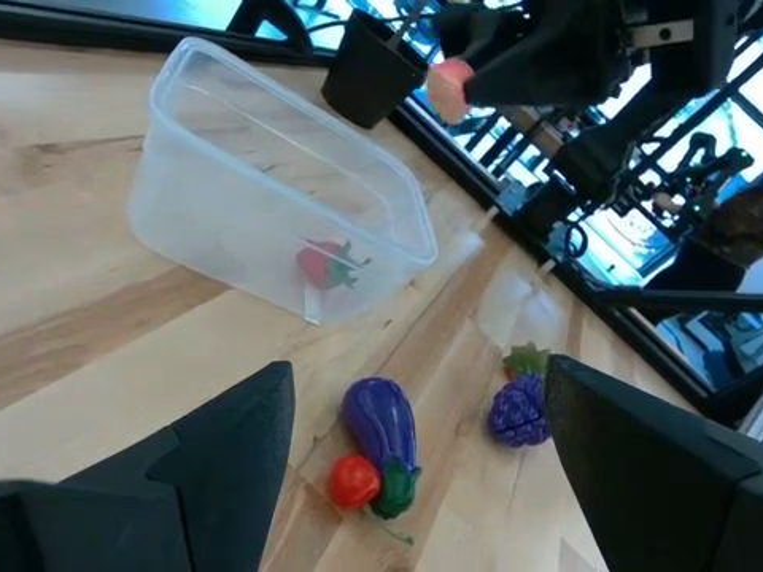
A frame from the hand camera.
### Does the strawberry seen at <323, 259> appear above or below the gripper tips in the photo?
In the photo, the strawberry seen at <323, 259> is above the gripper tips.

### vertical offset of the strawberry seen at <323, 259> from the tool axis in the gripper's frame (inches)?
Move 1.0 inches down.

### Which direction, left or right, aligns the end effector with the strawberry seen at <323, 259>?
It's left for the strawberry seen at <323, 259>.

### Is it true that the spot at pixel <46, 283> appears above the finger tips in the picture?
Yes.

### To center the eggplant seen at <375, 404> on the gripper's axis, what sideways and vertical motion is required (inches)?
It's 0.3 inches left and 3.9 inches down in the gripper's frame.

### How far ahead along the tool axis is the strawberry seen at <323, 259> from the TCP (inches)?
Still 6.9 inches.

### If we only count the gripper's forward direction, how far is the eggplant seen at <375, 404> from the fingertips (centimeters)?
Still 14.6 centimeters.

